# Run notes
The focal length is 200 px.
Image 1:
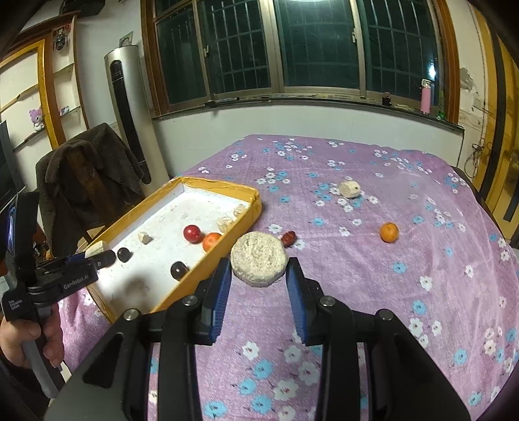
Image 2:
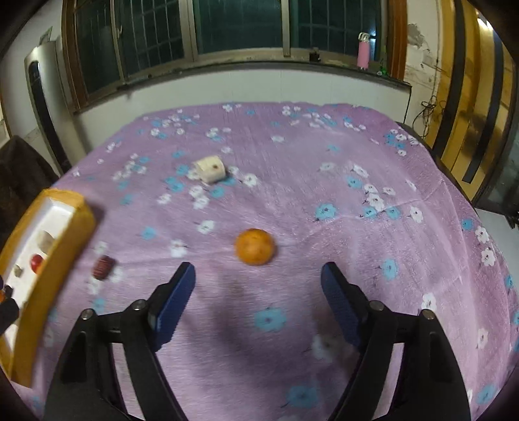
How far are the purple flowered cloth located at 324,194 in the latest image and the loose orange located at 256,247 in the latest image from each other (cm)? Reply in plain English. The distance of the purple flowered cloth located at 324,194 in the latest image from the loose orange located at 256,247 in the latest image is about 10.7 cm.
